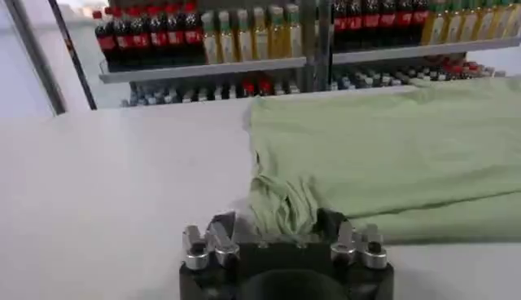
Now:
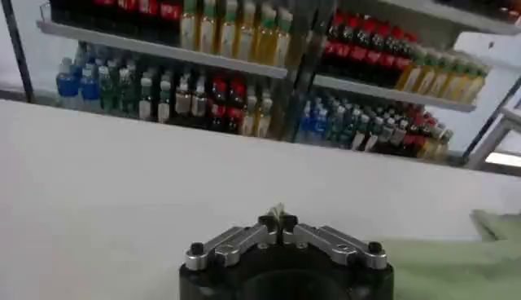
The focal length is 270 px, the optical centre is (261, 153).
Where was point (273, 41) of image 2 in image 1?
[287, 34]
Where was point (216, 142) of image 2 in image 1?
[239, 104]
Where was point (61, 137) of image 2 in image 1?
[127, 122]
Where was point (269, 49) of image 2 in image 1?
[284, 43]
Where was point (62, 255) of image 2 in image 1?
[139, 172]
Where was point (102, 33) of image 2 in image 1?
[146, 70]
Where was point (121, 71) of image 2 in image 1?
[165, 98]
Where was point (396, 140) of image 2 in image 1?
hidden
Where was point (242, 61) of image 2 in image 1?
[263, 60]
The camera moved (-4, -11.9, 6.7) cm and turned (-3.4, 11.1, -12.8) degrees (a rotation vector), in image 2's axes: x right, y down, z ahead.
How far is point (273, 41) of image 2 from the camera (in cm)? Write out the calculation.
Same point in image 1: (287, 34)
Lens distortion: small
Without the rotation = (287, 34) rotated by (3.4, -11.1, 12.8) degrees = (263, 19)
Shift in y = 19 - 41 = -22 px
Pixels from centre = 19 - 153 = -134 px
Depth = (focal length * move down - pixels from centre * move ahead) / shift = (270 * (-11.9) - (-134) * 6.7) / (-22) = (-3213 - (-897.8)) / (-22) = -2315.2 / (-22) = 105.2 cm
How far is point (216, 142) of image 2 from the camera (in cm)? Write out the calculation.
Same point in image 1: (239, 104)
Lens distortion: small
Without the rotation = (239, 104) rotated by (3.4, -11.1, 12.8) degrees = (199, 76)
Shift in y = 76 - 142 = -66 px
Pixels from centre = 76 - 153 = -77 px
Depth = (focal length * move down - pixels from centre * move ahead) / shift = (270 * (-11.9) - (-77) * 6.7) / (-66) = (-3213 - (-515.9)) / (-66) = -2697.1 / (-66) = 40.9 cm
